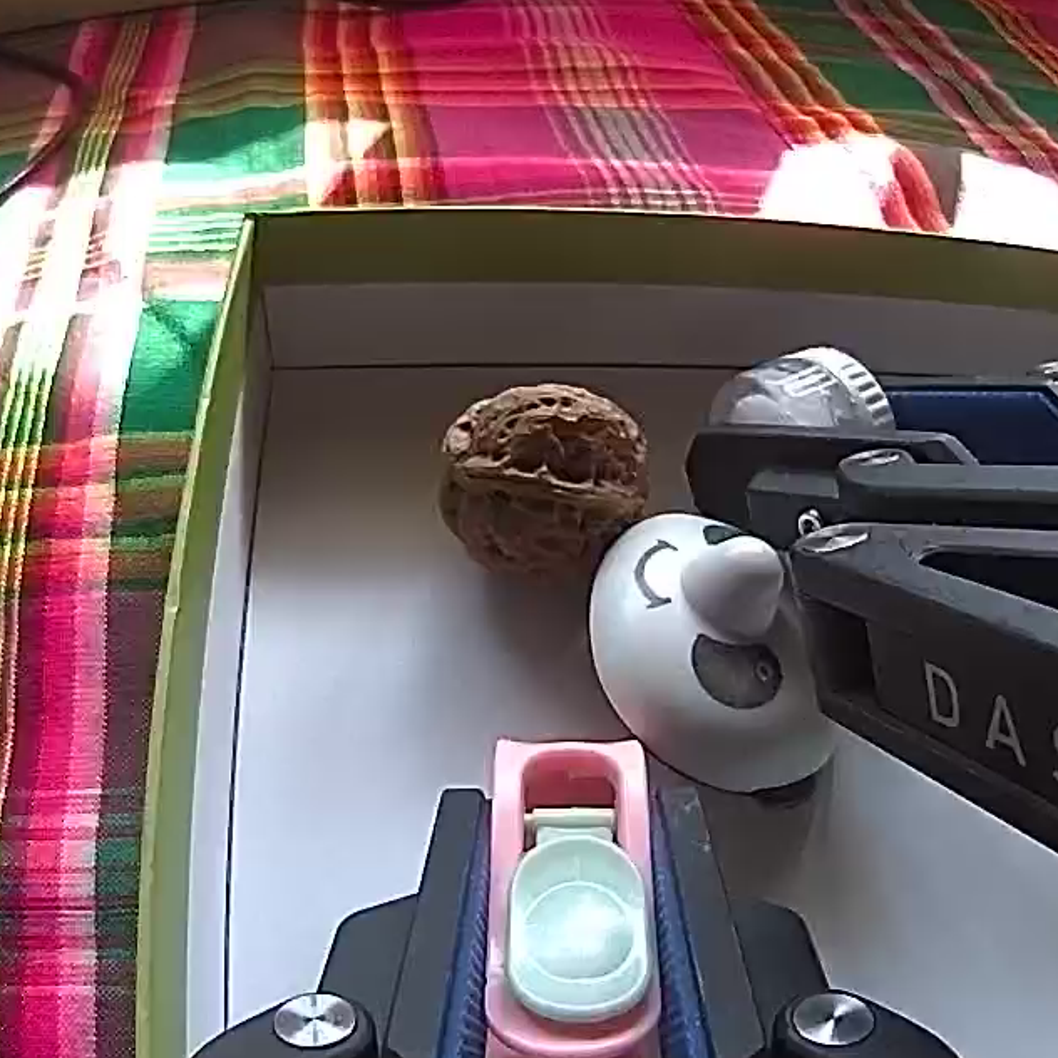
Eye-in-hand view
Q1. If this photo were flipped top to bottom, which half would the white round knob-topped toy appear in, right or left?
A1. right

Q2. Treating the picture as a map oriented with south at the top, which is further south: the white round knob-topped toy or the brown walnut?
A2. the brown walnut

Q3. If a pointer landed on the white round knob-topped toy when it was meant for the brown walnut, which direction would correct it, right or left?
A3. left

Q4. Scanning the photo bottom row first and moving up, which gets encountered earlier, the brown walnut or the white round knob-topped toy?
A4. the white round knob-topped toy

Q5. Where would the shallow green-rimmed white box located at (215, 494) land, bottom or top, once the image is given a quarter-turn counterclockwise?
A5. bottom

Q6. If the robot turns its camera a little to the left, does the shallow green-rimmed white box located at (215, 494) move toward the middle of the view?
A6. yes

